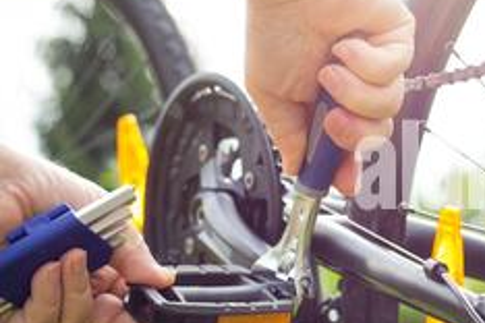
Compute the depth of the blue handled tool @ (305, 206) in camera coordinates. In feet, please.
4.3
